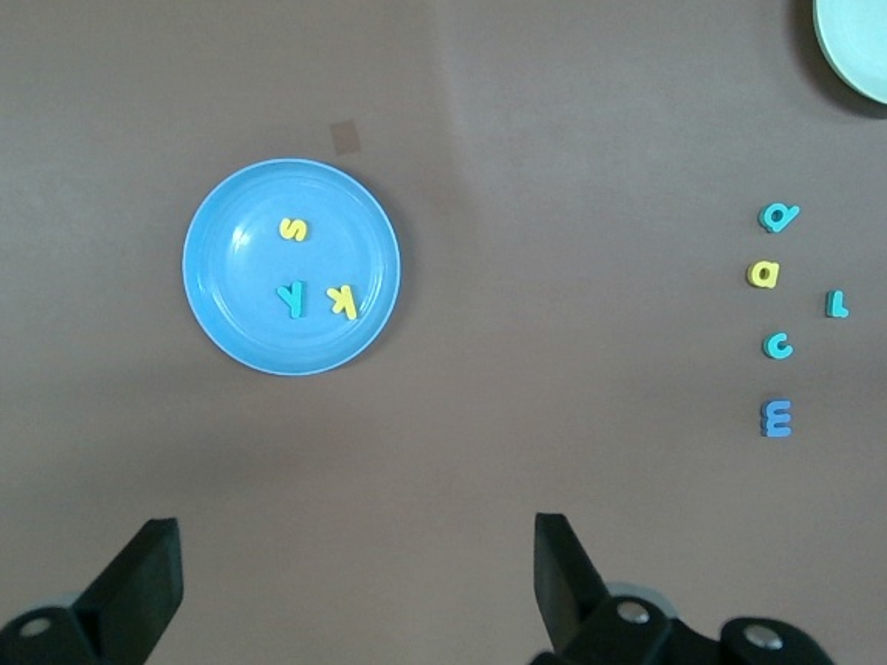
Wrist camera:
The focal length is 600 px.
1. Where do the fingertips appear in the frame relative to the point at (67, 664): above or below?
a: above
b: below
a: above
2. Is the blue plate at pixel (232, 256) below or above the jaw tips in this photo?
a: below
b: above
b: above
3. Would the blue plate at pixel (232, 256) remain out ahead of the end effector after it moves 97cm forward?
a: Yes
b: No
b: No
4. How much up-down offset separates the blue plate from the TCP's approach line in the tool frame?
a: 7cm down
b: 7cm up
b: 7cm up
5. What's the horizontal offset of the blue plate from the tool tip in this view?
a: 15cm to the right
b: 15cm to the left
b: 15cm to the left
